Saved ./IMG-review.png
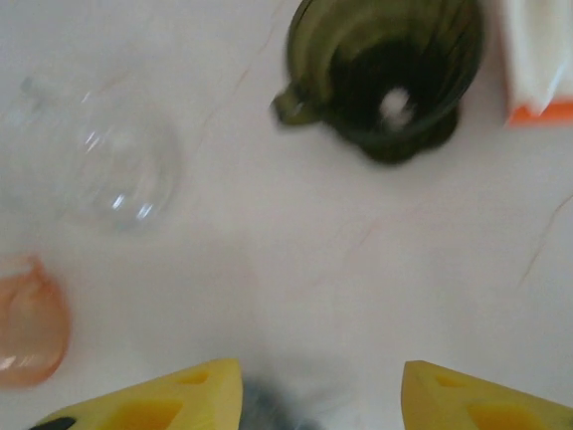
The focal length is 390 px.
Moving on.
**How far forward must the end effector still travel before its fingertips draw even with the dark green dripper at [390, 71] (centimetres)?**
22.3

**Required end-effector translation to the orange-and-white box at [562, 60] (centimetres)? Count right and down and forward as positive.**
[12.8, -6.5, 15.9]

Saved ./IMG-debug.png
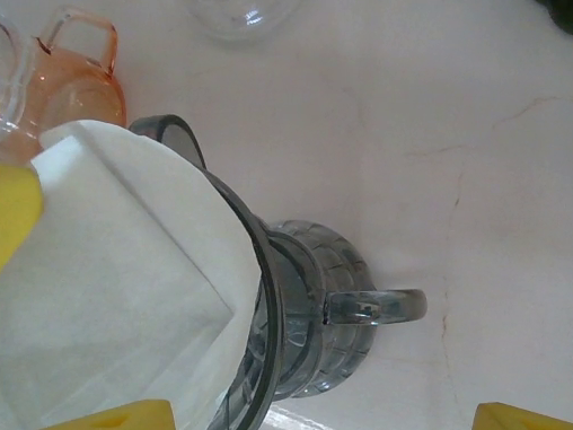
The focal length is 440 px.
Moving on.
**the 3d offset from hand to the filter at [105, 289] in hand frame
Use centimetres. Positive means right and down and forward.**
[-6.3, -0.9, 4.1]

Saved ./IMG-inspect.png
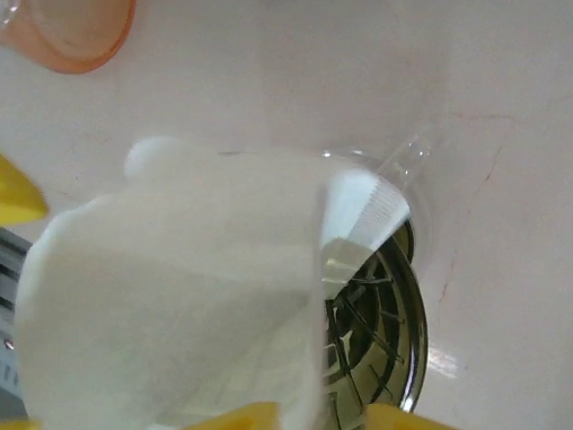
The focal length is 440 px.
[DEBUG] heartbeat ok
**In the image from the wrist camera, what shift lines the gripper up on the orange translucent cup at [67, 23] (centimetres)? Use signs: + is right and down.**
[-17.5, -8.5]

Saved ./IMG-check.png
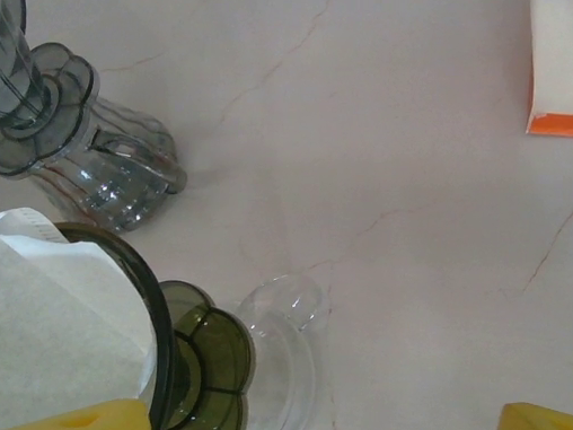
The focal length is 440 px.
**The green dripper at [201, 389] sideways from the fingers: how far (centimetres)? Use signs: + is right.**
-5.5

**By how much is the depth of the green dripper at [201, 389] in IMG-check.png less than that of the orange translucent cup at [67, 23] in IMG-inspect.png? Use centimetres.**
9.6

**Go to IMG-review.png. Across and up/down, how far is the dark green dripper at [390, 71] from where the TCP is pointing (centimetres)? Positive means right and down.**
[4.7, -5.4]

